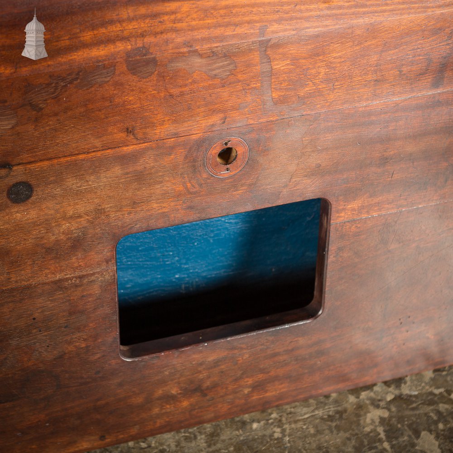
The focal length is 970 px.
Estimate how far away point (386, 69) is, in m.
1.24
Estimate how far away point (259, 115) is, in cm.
122.3
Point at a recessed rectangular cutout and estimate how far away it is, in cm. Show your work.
Position in the image: (221, 276)
Edges: (120, 309), (326, 243)
Apparent span = sqrt((326 - 120)^2 + (309 - 243)^2) = 216 px
Actual span: about 35.0 cm
Distance from the camera = focal length * actual span / apparent span = 970 * 35.0 / 216 = 157.2 cm
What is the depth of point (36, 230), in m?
1.21
